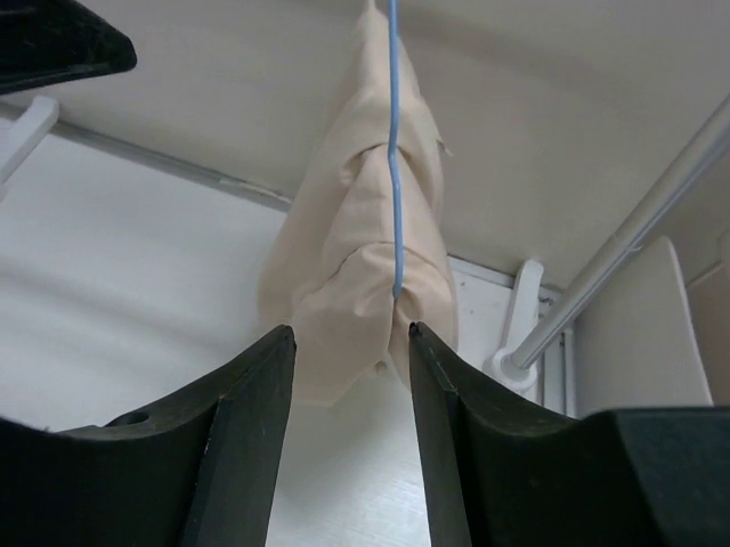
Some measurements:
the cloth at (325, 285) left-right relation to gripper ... Left
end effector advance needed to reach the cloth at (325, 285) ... 9.0 centimeters
